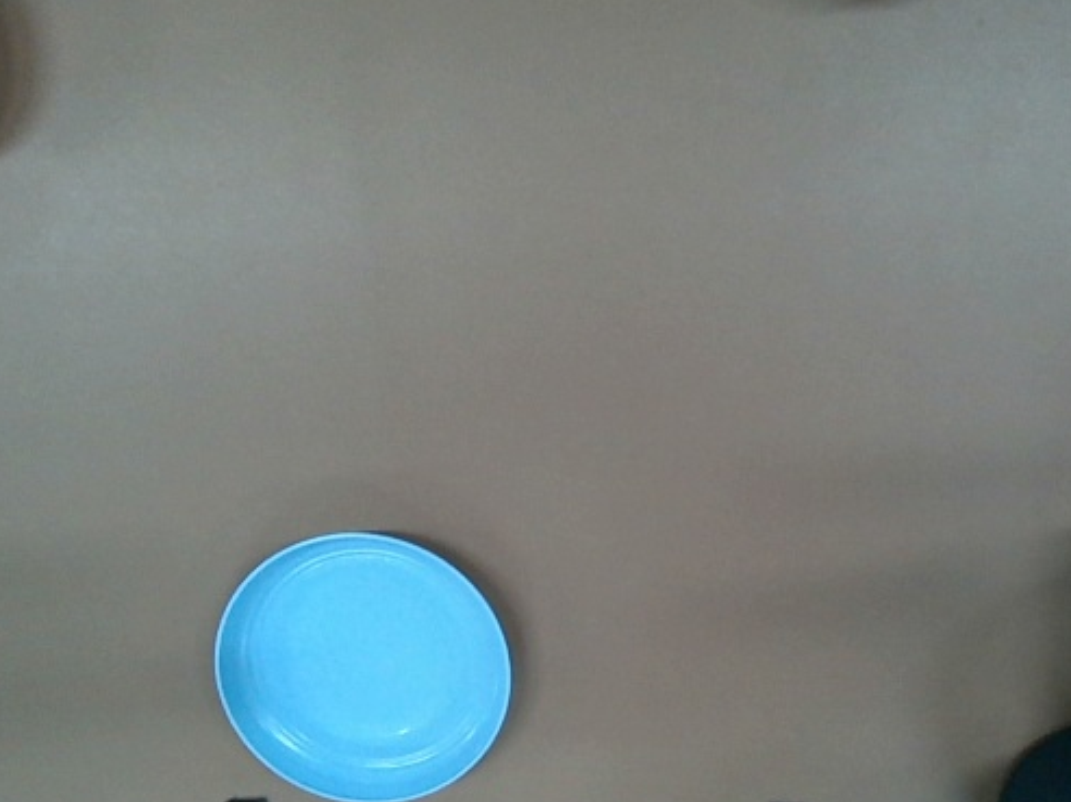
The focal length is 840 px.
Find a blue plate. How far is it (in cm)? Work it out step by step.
Location: (363, 657)
Opposite edges: (216, 668), (509, 668)
Apparent span = 509 - 216 = 293 px
Actual span ≈ 20.0 cm
Depth = focal length × actual span / apparent span = 840 × 20.0 / 293 = 57.3 cm
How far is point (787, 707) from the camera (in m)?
0.60
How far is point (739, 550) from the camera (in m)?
0.57
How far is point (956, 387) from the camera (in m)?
0.55
